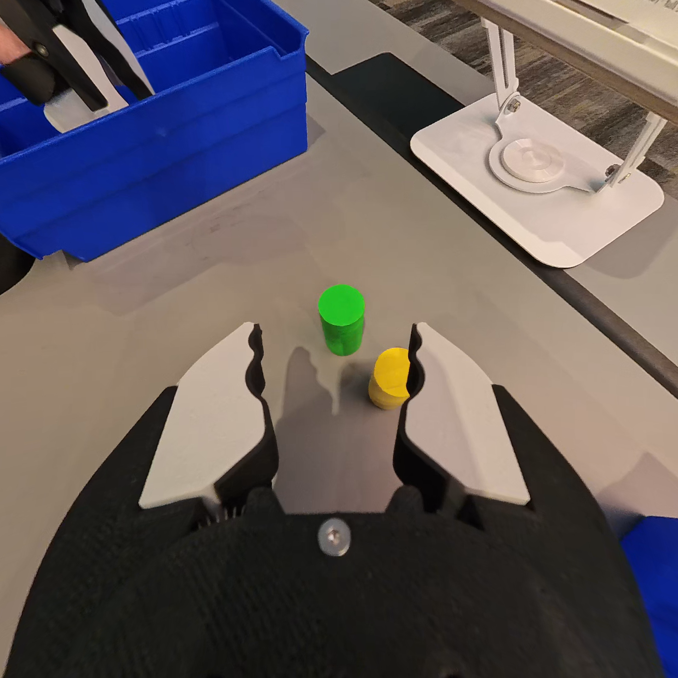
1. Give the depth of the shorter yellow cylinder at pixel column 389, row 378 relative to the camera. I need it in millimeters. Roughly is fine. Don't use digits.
One hundred sixty-eight millimetres.
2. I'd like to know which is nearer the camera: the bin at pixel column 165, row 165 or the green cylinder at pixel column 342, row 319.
The green cylinder.
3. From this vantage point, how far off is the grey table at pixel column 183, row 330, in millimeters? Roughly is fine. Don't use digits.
Two hundred fifty-two millimetres.
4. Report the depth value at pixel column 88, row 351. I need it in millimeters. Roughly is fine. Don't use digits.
Two hundred forty-seven millimetres.
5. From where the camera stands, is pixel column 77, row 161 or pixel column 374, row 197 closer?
Pixel column 77, row 161.
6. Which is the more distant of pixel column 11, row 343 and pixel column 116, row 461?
Pixel column 11, row 343.
